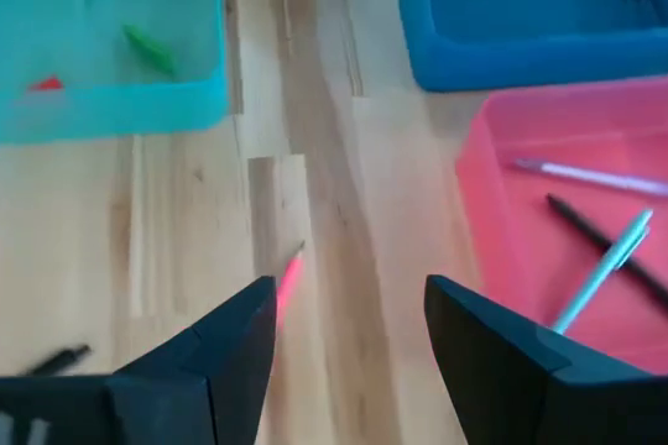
1. Is the pink bin at pixel (589, 229) on the left or right of the gripper as seen in the photo?
Right, I think.
2. gripper axis vs the pink pencil at pixel (287, 278): inside 0.04 m? (yes/no)
no
3. i need the depth for the pink bin at pixel (589, 229)
(Unit: m)
That's 0.301 m.
4. 0.2 m forward along the gripper axis — would that still leave it short of the pink pencil at pixel (287, 278)? (yes/no)
no
